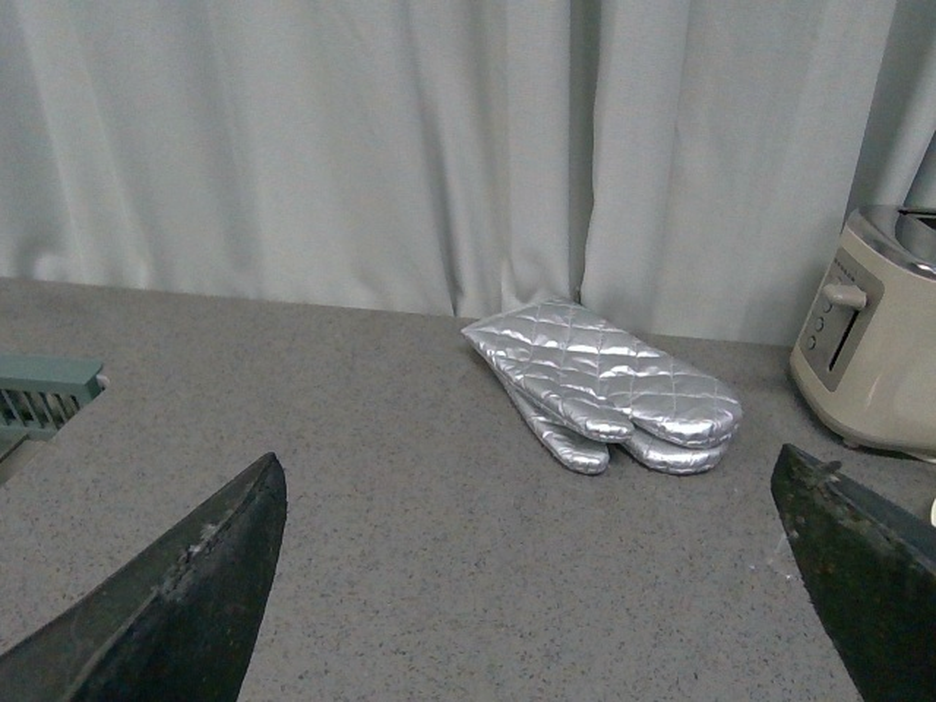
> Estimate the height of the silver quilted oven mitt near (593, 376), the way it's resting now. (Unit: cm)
5.0 cm
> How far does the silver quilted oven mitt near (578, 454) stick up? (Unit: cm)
2.0 cm
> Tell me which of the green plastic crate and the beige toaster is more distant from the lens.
The green plastic crate
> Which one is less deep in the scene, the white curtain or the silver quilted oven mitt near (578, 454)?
The silver quilted oven mitt
